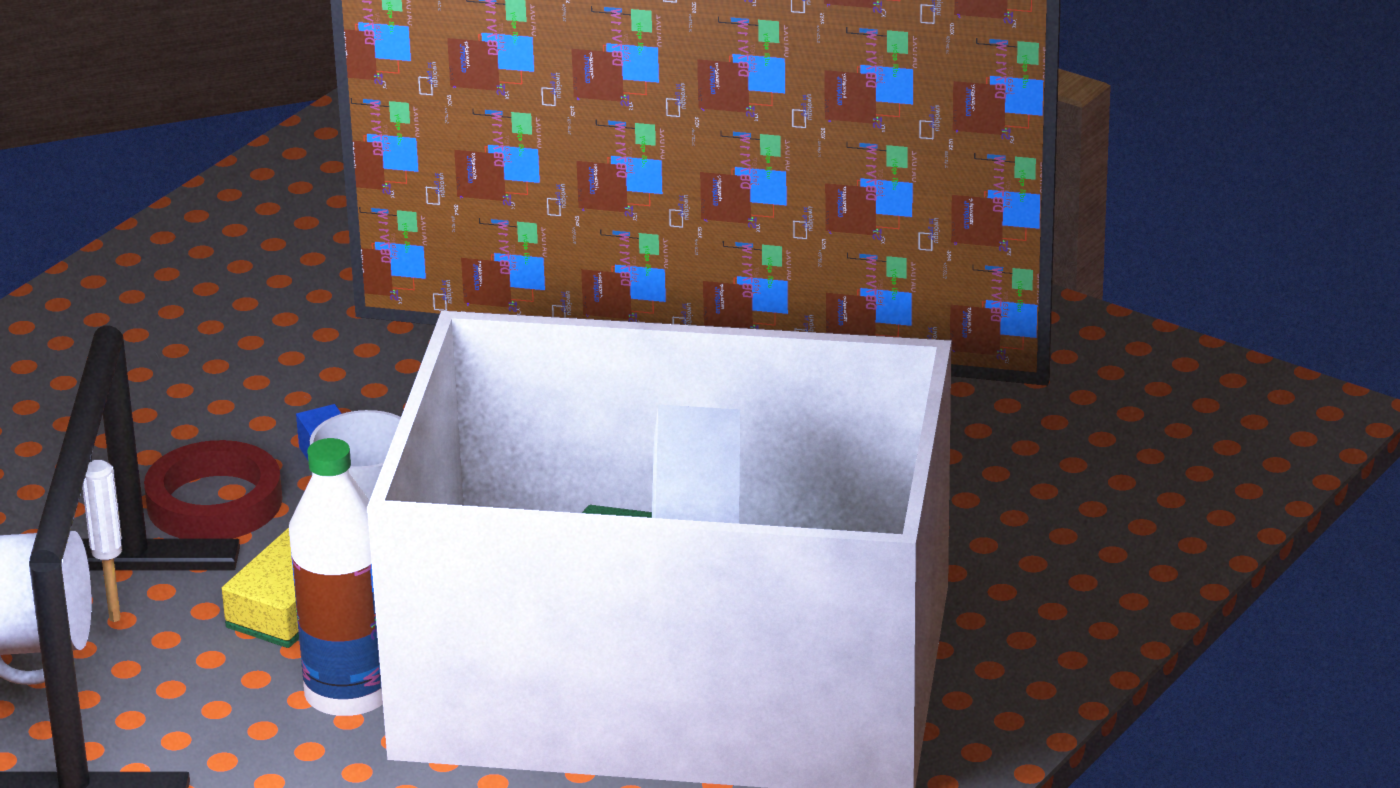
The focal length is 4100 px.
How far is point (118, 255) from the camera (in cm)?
355.4
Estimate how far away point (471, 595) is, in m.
2.858
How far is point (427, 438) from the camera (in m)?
2.974
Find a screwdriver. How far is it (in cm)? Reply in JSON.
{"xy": [103, 526], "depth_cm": 299.2}
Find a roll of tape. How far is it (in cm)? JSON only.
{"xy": [209, 465], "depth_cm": 325.6}
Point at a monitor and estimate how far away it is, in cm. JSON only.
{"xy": [709, 165], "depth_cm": 306.5}
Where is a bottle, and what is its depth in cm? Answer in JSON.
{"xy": [335, 587], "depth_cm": 293.2}
